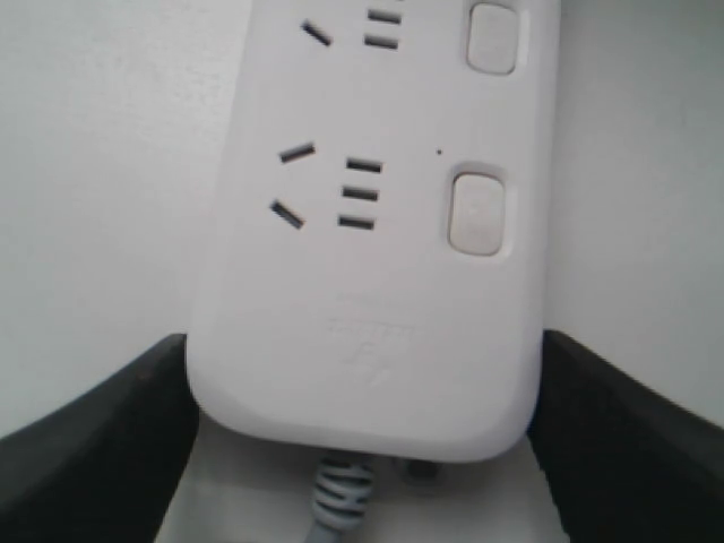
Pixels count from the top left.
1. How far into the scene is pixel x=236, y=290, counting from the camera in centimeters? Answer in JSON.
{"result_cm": 10.5}
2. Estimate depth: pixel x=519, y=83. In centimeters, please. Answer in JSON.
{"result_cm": 12.2}
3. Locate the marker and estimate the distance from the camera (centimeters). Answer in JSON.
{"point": null, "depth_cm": null}
